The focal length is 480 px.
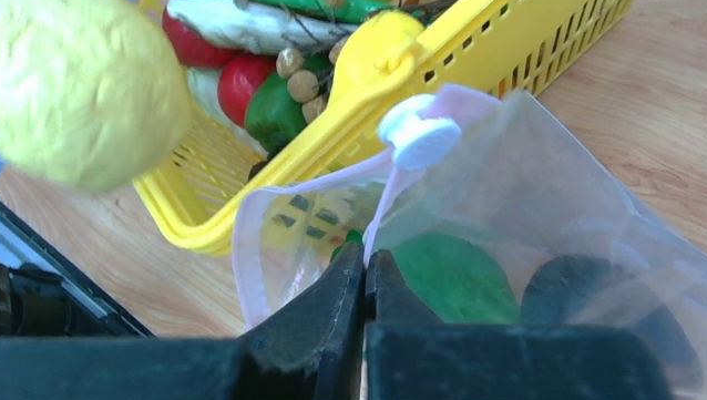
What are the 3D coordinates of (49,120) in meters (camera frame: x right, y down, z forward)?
(-0.096, -0.025, 0.157)

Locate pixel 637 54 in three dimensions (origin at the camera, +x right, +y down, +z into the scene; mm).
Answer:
(279, -142, 444)

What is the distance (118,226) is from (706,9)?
679 millimetres

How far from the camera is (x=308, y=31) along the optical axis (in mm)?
366

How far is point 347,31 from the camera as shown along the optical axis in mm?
378

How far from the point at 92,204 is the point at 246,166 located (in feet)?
0.965

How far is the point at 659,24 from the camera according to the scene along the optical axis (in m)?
0.447

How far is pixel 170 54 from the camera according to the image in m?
0.179

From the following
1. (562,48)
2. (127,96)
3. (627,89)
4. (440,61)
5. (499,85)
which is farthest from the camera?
(627,89)

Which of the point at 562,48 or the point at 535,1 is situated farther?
the point at 562,48

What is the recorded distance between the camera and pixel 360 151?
26.9cm

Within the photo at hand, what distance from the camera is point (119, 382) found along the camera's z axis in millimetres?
33

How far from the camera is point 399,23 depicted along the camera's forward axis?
1.041 feet

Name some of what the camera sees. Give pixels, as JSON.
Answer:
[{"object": "clear zip-top bag", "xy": [575, 211]}, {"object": "white slider", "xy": [420, 136]}]

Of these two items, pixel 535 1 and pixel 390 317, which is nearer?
pixel 390 317

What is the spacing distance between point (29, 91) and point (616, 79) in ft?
1.534

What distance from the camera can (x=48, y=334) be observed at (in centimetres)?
51.3

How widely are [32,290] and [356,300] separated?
1.924 feet
